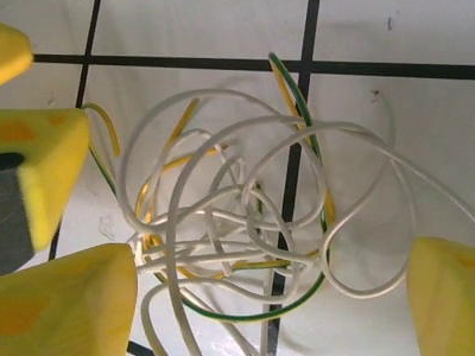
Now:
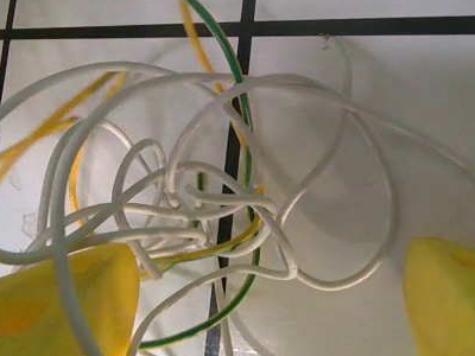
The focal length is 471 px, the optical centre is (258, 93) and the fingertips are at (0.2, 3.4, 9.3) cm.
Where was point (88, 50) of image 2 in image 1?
[159, 76]
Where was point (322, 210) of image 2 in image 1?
[361, 233]
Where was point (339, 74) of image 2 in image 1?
[385, 126]
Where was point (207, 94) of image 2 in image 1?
[281, 130]
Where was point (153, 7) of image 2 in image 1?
[220, 45]
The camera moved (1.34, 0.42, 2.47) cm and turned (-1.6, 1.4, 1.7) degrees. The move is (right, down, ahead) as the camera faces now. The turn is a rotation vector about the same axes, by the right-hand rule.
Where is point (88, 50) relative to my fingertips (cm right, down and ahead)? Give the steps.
Match in image 1: (159, 76)
Lens distortion: small
With the camera's turn undone = (159, 76) rotated by (1.6, -1.4, -1.7) degrees = (146, 66)
Shift in x = 146 - 88 = 58 px
Pixels from centre = 146 - 258 = -112 px
Depth = (focal length · move right - pixels from centre · move ahead) / shift = (471 · 1.34 - (-112) · 2.47) / 58 = (631.14 - (-276.64)) / 58 = 907.78 / 58 = 15.7 cm
Right of the camera = (x - centre x) · depth / focal length = (88 - 258) · 15.7 / 471 = -5.7 cm
Down from the camera = (y - centre y) · depth / focal length = (50 - 93) · 15.7 / 471 = -1.4 cm
Offset = (right, down, depth) - fingertips = (-5.7, -1.4, 15.7) - (0.2, 3.4, 9.3) = (-5.9, -4.8, 6.4) cm
Between the fingers? no
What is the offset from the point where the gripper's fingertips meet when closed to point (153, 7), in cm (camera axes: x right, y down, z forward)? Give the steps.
Match in image 1: (220, 45)
Lens distortion: small
With the camera's turn undone = (220, 45) rotated by (1.6, -1.4, -1.7) degrees = (207, 33)
Shift in x = 207 - 153 = 54 px
Pixels from centre = 207 - 258 = -51 px
Depth = (focal length · move right - pixels from centre · move ahead) / shift = (471 · 1.34 - (-51) · 2.47) / 54 = (631.14 - (-125.97)) / 54 = 757.11 / 54 = 14.0 cm
Right of the camera = (x - centre x) · depth / focal length = (153 - 258) · 14.0 / 471 = -3.1 cm
Down from the camera = (y - centre y) · depth / focal length = (7 - 93) · 14.0 / 471 = -2.6 cm
Offset = (right, down, depth) - fingertips = (-3.1, -2.6, 14.0) - (0.2, 3.4, 9.3) = (-3.3, -6.0, 4.7) cm
Between the fingers? no
